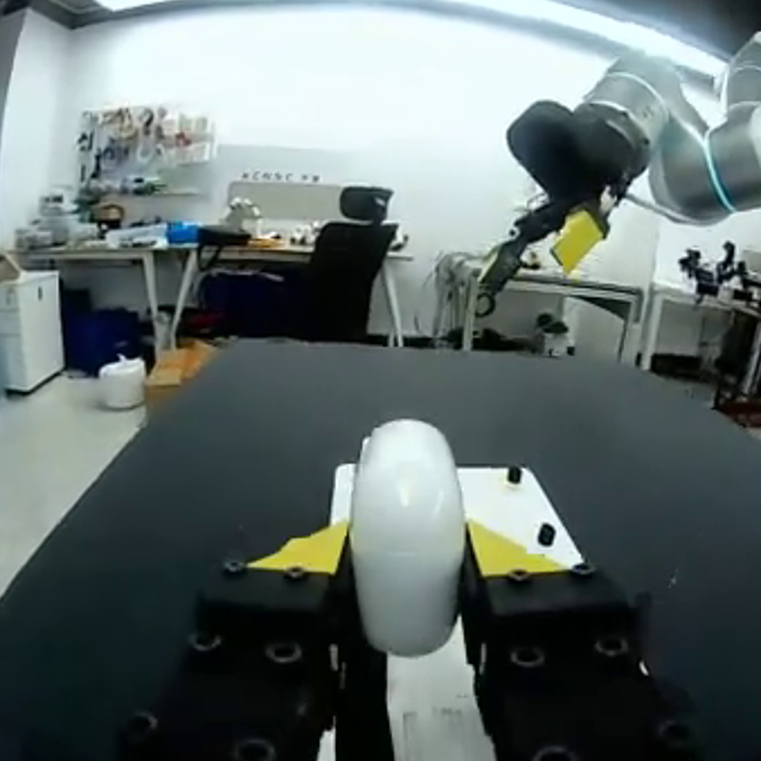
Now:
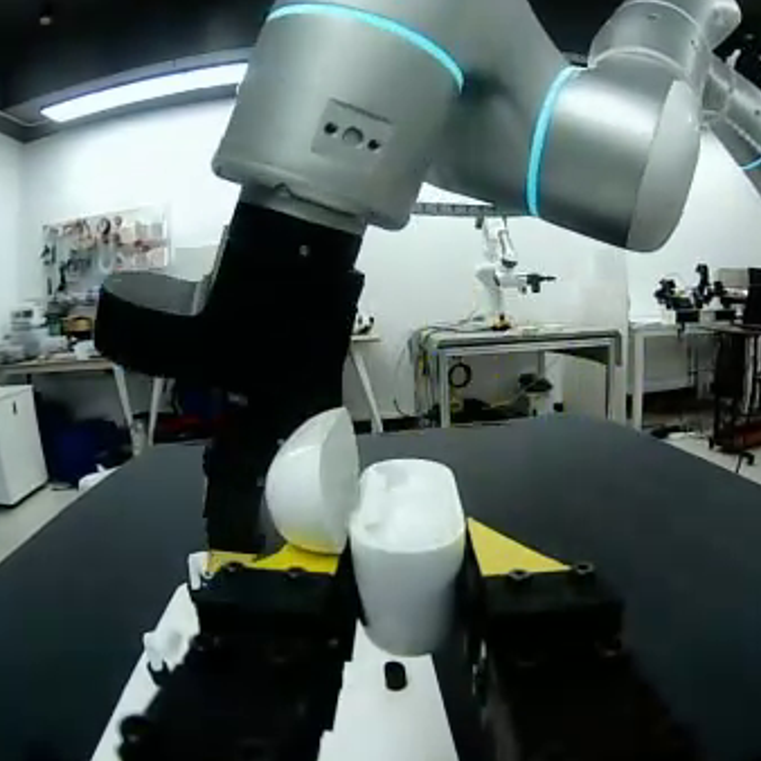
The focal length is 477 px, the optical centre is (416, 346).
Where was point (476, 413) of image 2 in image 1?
[493, 342]
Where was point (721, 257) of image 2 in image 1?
[749, 240]
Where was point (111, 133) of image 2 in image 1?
[163, 27]
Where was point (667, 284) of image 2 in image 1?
[693, 254]
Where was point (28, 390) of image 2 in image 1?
[54, 276]
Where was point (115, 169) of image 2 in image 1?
[164, 62]
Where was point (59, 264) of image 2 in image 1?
[96, 151]
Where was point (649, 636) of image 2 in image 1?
[701, 531]
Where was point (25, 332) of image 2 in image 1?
[56, 217]
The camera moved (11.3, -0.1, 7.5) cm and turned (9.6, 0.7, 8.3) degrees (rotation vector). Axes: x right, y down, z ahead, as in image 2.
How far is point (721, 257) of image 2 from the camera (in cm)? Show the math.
In image 1: (749, 240)
Lens distortion: too large to triangulate
Estimated depth ≈ 332.3 cm
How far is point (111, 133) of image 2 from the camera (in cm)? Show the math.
In image 1: (163, 27)
Lens distortion: too large to triangulate
Estimated depth ≈ 278.8 cm
